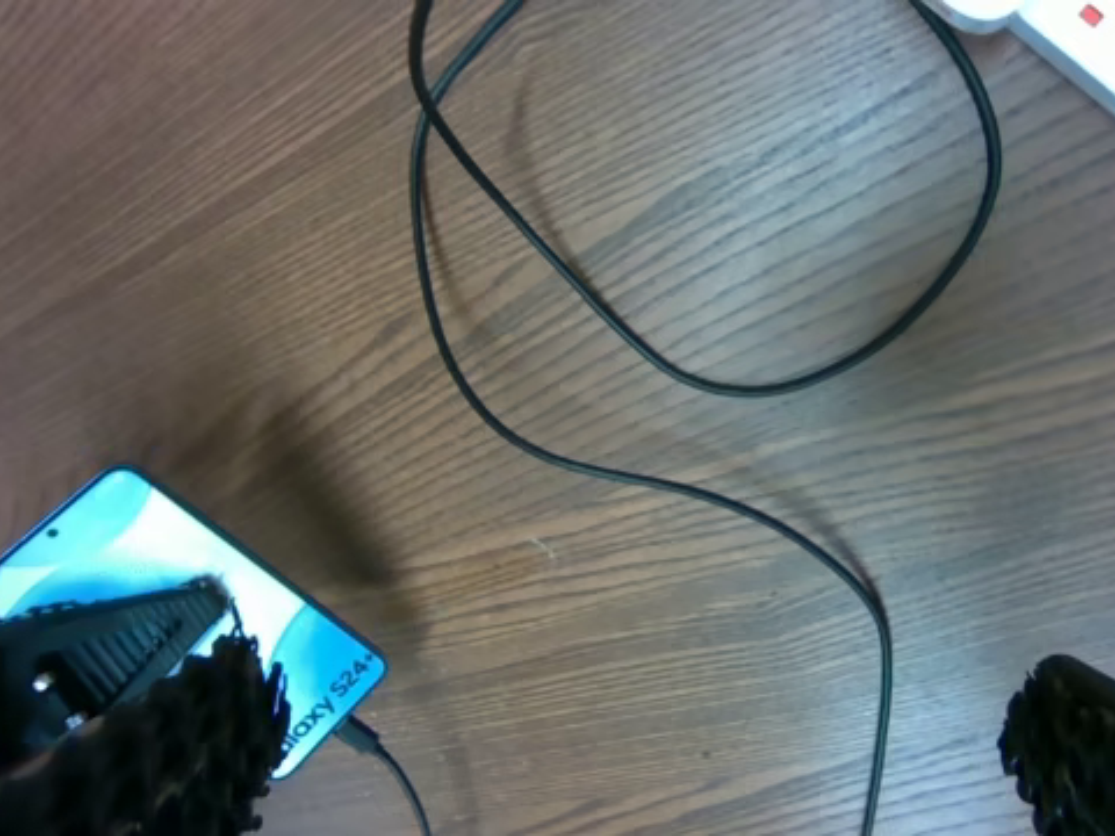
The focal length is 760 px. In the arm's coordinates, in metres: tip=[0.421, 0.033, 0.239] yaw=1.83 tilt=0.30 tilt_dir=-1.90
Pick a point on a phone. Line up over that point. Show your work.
Phone: pixel (121, 544)
Going straight down, the gripper lands at: (809, 353)
Offset right in the picture ≈ -0.272 m
Offset up in the picture ≈ -0.077 m
Picture right, in the arm's axes = (cos(yaw), sin(yaw)) = (cos(1.83), sin(1.83)) = (-0.256, 0.967)
Picture up, in the arm's axes = (-sin(yaw), cos(yaw)) = (-0.967, -0.256)
Move = offset right * picture right + offset up * picture up = -0.272 * (-0.256, 0.967) + (-0.077) * (-0.967, -0.256) = (0.144, -0.243) m
Target = tip + move = (0.421, 0.033) + (0.144, -0.243) = (0.565, -0.210) m
Distance to move = sqrt(0.144^2 + (-0.243)^2) = 0.282 m
Lined up before the move (within 0.02 m)? 0.282 >= 0.02, so no
